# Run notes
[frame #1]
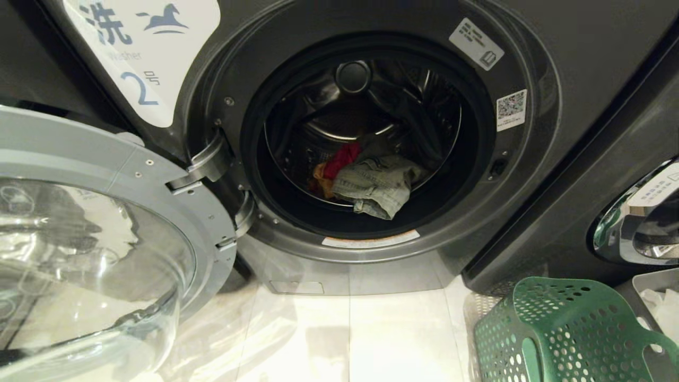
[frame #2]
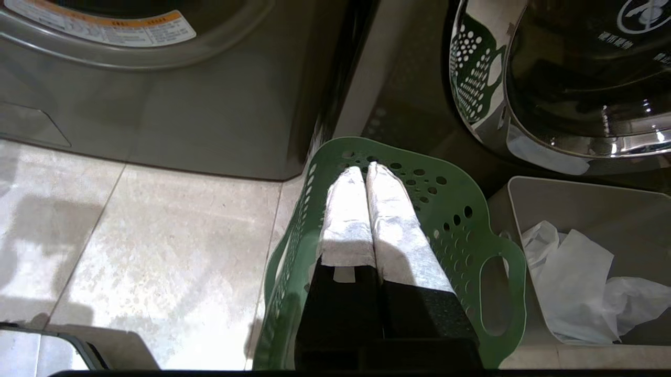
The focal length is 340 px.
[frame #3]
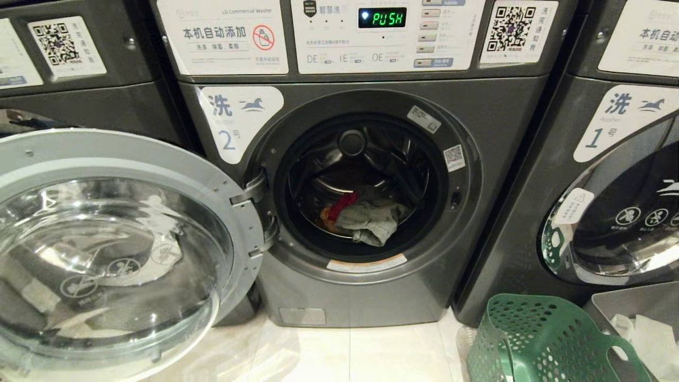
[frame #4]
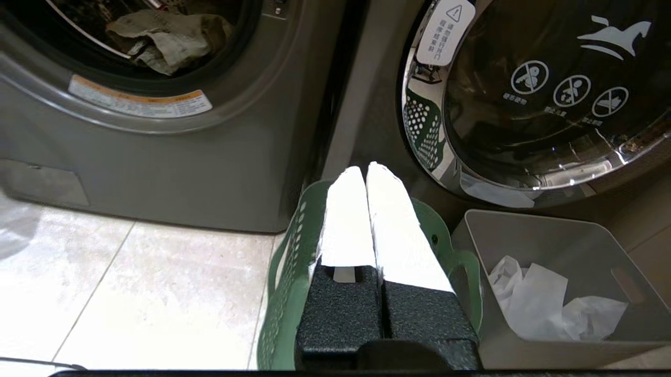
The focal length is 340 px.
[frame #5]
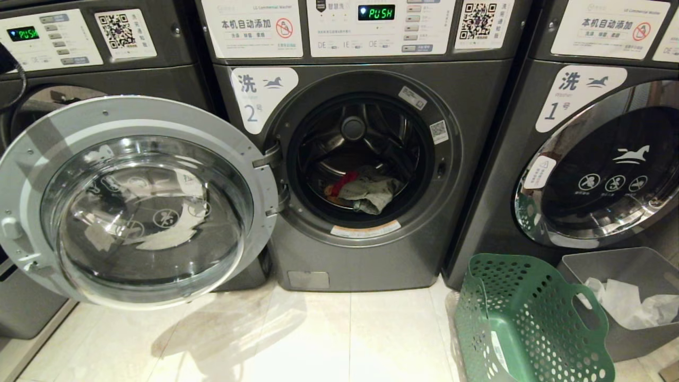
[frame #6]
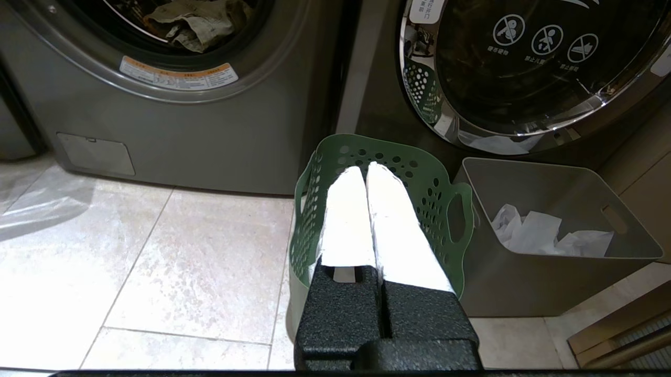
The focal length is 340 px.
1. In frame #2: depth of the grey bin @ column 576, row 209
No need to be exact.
about 65 cm
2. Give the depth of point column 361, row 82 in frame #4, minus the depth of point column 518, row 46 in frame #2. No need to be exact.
17 cm
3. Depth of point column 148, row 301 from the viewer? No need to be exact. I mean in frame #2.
about 61 cm
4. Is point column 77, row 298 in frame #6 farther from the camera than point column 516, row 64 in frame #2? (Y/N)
Y
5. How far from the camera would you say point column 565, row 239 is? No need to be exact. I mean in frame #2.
about 70 cm
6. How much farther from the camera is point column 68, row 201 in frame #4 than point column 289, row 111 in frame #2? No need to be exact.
18 cm
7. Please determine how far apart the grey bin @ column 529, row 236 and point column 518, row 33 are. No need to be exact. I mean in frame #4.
about 47 cm
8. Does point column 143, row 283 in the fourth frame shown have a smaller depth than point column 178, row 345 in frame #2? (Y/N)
N
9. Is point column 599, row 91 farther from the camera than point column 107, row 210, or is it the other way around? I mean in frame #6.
point column 107, row 210
